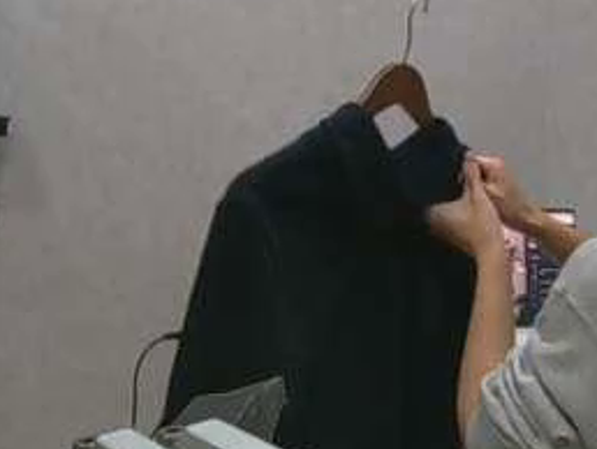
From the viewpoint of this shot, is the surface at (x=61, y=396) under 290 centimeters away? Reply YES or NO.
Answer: YES
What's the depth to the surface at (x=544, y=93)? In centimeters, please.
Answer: 182.9 centimeters
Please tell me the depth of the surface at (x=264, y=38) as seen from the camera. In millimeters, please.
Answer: 1829 millimeters
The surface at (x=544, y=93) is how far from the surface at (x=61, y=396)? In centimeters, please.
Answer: 114.3 centimeters
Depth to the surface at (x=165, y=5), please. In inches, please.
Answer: 72.0 inches
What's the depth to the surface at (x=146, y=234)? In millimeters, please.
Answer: 1867 millimeters
